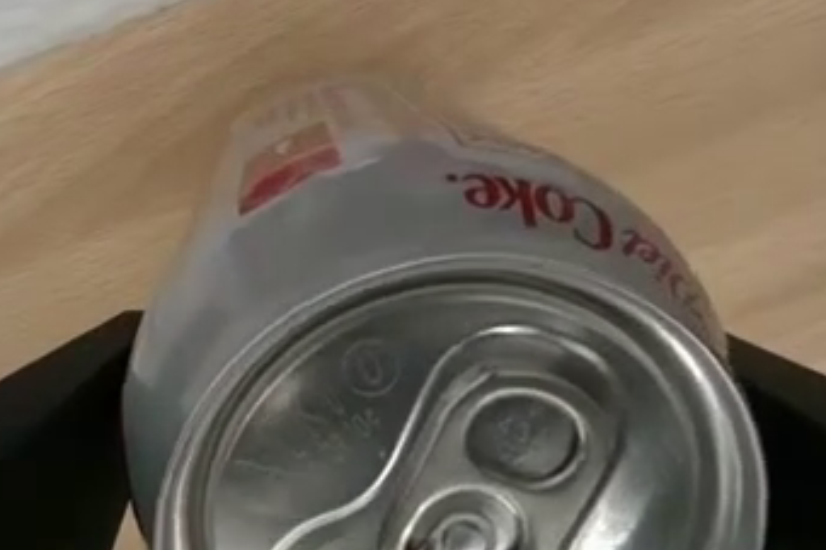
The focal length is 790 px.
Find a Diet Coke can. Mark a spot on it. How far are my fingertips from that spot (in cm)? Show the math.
Where the fingertips would meet: pixel (387, 344), depth ~ 11.0 cm
Diet Coke can: pixel (442, 417), depth ~ 7.8 cm
Forward = object depth - fingertip depth = 7.8 - 11.0 = -3.2 cm
Right of the fingertips ~ 0.3 cm
Down from the fingertips ~ 0.2 cm
Straight-line distance = sqrt(forward**2 + right**2 + down**2) = sqrt((-3.2)**2 + 0.3**2 + 0.2**2) = 3.2 cm
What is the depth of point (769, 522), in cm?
7.8
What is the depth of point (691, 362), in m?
0.075
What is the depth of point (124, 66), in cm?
18.1
